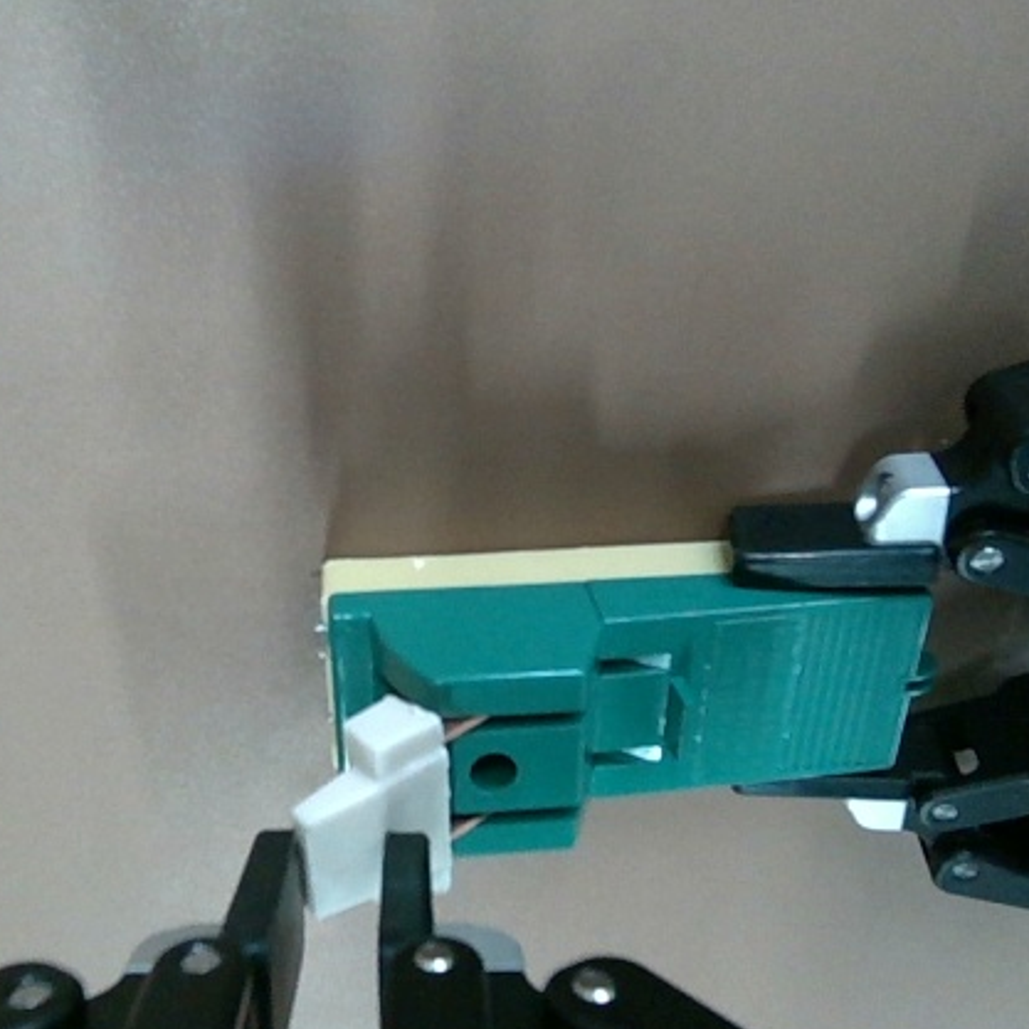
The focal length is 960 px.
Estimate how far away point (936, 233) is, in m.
0.181
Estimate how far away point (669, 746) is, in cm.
19.3
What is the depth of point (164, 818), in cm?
23.2
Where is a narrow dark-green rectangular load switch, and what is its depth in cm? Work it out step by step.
Pixel: (620, 669)
Opposite edges: (334, 710), (925, 681)
Size in pixels = √((925 − 334)² + (710 − 681)²) = 592 px
True size ≈ 12.1 cm
Distance = focal length × true size ÷ size in pixels = 960 × 12.1 ÷ 592 = 19.6 cm
